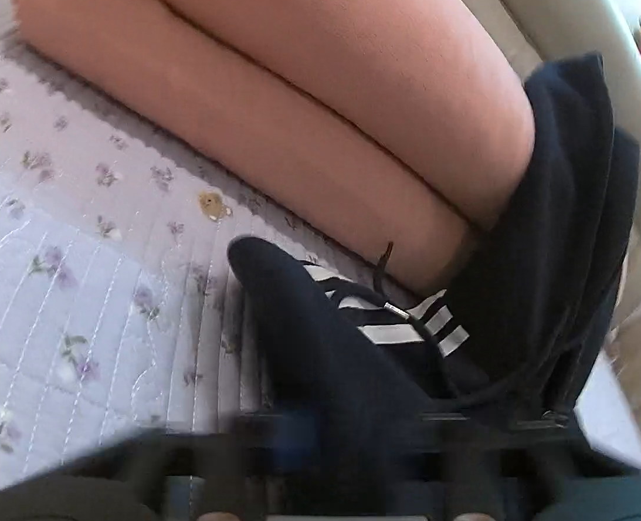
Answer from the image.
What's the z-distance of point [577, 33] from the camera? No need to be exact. The camera is 77 cm from point [577, 33].
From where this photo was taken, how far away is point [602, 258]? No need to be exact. I'd say 32 cm.
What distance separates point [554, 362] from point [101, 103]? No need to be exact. Estimated: 38 cm.
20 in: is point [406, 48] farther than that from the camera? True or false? false
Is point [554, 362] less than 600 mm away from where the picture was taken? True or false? true
